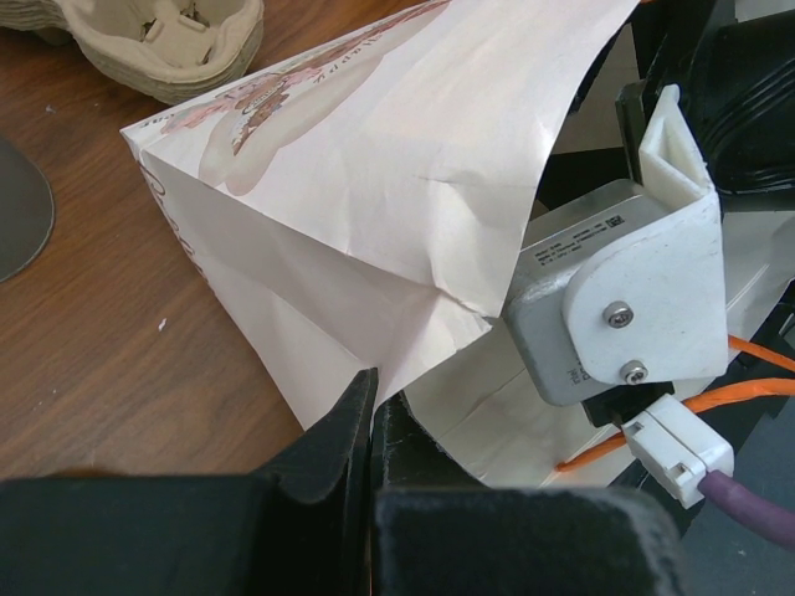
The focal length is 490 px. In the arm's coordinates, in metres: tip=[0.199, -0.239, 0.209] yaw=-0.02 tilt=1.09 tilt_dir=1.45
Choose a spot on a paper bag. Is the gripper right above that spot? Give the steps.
Paper bag: at (345, 191)
Where the gripper would land: (378, 381)
Offset right in the picture ≈ -0.014 m
Offset up in the picture ≈ 0.047 m
Picture right, in the arm's axes = (cos(yaw), sin(yaw)) = (cos(-0.02), sin(-0.02)) = (1.000, -0.020)
Picture up, in the arm's axes = (-sin(yaw), cos(yaw)) = (0.020, 1.000)
Move = offset right · picture right + offset up · picture up = -0.014 · (1.000, -0.020) + 0.047 · (0.020, 1.000) = (-0.013, 0.047) m
Target = tip + move = (0.199, -0.239) + (-0.013, 0.047) = (0.186, -0.192) m
Distance to move = √((-0.013)² + 0.047²) = 0.049 m
Lined up (within 0.02 m)? 0.049 ≥ 0.02, so no
